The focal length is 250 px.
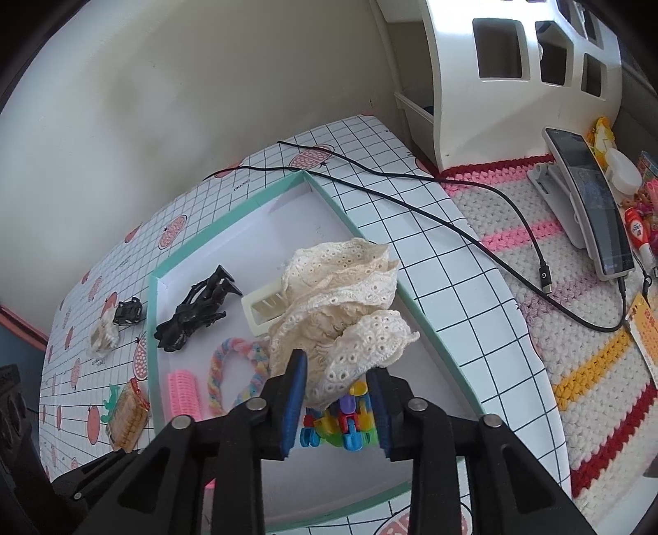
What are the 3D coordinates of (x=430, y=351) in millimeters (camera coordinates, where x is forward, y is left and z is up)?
(155, -64, -40)

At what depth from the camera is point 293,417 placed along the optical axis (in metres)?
0.079

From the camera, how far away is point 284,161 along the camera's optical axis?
343 millimetres

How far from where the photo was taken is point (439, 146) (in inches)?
8.43

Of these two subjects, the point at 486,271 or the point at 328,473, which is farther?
the point at 486,271

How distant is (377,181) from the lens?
0.850 ft

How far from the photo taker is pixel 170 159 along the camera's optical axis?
41.6 centimetres

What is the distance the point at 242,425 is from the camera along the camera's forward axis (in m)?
0.067

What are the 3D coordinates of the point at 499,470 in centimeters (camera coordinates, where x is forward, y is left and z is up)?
(4.4, -4.4, -4.8)

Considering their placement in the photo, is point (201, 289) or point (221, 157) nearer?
point (201, 289)

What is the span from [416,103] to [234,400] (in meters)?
0.562

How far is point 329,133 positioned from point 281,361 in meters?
0.367

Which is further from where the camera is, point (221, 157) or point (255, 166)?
point (221, 157)

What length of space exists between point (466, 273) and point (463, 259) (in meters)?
0.014

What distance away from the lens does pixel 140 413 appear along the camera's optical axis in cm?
18.4

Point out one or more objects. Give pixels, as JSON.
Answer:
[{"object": "crocheted mat", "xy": [576, 329]}, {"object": "cream lace scrunchie", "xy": [341, 309]}]

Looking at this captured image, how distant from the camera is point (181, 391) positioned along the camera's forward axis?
173 millimetres

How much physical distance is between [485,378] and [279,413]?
135mm
